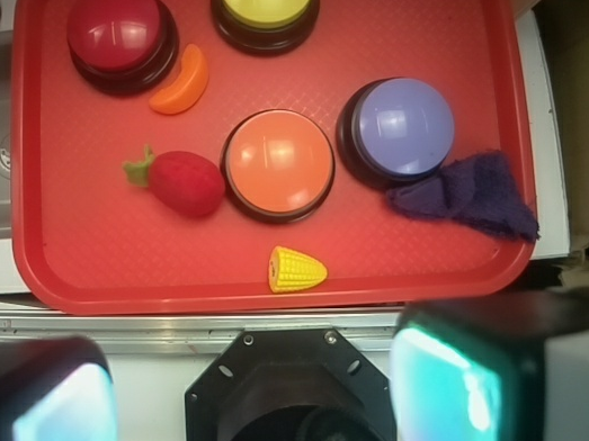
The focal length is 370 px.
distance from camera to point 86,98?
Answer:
Seen from the camera, point 86,98 lies at a depth of 27.7cm.
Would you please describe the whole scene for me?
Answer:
A red tray with raised edges lies on a pale surface, holding round domed buttons in red, yellow, orange and lilac. Among them are a small orange curved piece, a red plush item with a green top, a toy corn cob and a crumpled dark purple cloth. Dark gripper parts and a black mount appear along the bottom of the view.
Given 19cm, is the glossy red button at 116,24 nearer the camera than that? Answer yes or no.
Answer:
no
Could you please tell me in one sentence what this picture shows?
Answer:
A red tray holds several colourful round buttons, some toy food and a dark purple cloth, with parts of a gripper visible at the bottom edge.
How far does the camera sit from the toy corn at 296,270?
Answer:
The toy corn at 296,270 appears at a camera distance of 26.7cm.
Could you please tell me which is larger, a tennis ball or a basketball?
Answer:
A basketball is larger than a tennis ball.
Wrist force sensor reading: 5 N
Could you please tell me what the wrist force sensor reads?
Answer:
5 N
